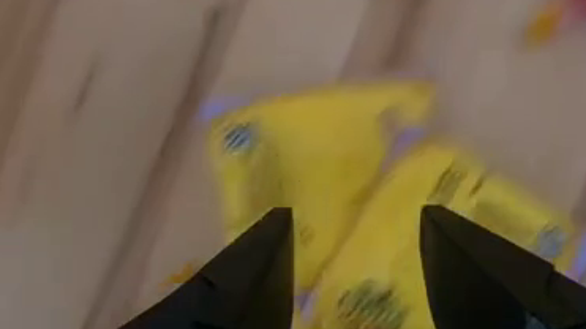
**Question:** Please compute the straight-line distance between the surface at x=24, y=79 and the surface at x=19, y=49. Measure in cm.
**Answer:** 1.2 cm.

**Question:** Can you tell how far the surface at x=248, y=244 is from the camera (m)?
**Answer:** 0.086 m.

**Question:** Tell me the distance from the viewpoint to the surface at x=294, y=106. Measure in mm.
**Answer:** 177 mm.

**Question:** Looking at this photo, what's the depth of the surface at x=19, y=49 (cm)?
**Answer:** 19.9 cm.

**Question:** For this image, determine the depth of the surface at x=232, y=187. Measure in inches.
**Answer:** 6.9 in.

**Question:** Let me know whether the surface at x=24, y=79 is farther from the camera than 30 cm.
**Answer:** No.

